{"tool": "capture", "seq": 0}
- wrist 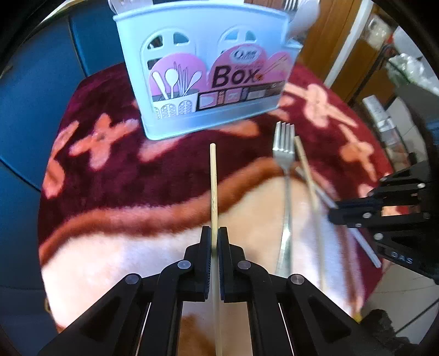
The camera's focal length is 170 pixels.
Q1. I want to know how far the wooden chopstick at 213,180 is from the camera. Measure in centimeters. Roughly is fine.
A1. Roughly 16 centimeters.

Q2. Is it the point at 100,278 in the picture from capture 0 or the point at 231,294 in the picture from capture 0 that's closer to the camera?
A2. The point at 231,294 in the picture from capture 0.

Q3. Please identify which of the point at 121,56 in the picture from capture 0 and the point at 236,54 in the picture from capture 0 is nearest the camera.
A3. The point at 236,54 in the picture from capture 0.

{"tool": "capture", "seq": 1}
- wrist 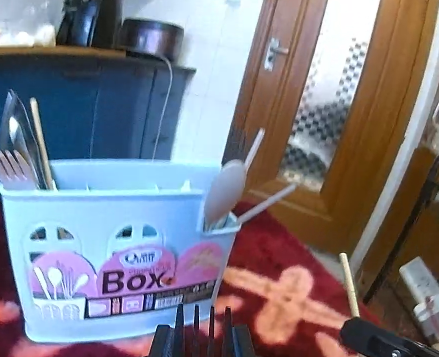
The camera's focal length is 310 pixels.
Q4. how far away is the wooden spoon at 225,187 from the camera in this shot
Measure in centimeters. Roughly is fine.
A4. Roughly 22 centimeters.

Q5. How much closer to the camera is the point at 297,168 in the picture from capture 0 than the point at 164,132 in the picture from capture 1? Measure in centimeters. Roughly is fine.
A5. 142 centimeters.

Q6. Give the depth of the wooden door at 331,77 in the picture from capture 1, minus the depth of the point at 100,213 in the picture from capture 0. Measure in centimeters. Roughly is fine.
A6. 138 centimeters.

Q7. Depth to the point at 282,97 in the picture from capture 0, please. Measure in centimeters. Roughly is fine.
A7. Roughly 24 centimeters.

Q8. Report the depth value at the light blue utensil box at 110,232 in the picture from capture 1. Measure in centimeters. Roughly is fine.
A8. Roughly 21 centimeters.

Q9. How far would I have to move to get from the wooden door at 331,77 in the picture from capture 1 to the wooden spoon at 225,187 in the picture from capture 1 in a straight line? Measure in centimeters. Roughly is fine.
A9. Roughly 153 centimeters.

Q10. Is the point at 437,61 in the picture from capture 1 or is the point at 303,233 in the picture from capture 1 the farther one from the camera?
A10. The point at 303,233 in the picture from capture 1.

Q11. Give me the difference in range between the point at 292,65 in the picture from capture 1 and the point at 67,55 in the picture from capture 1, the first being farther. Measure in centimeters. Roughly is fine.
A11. Roughly 83 centimeters.

